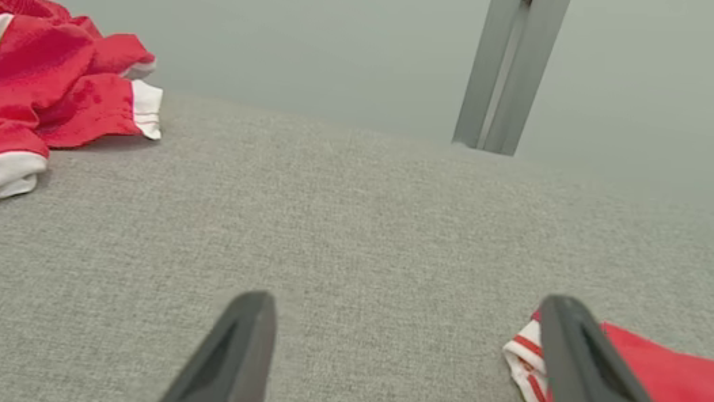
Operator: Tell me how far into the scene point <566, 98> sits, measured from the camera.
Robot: about 76.5 cm
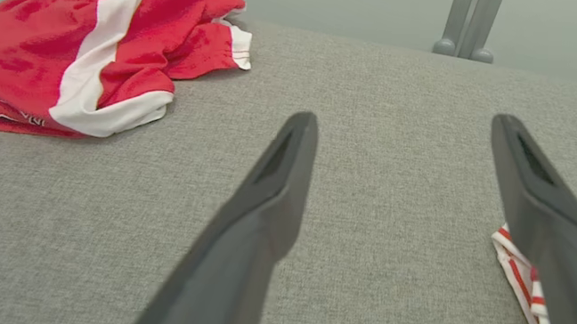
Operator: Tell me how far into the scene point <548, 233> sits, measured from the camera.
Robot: about 6.9 cm
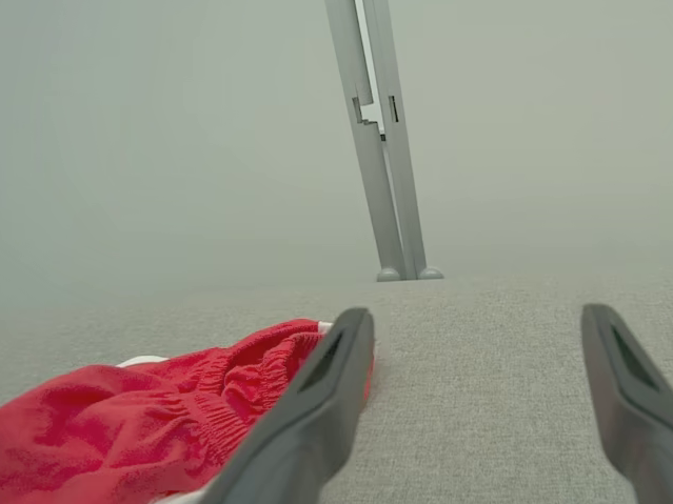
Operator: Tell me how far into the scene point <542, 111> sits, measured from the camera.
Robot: about 66.7 cm
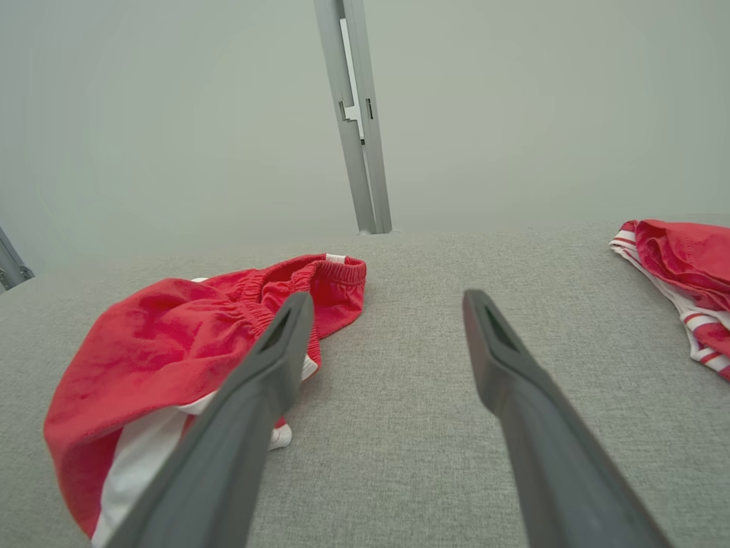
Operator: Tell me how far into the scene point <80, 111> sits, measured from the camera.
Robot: about 79.0 cm
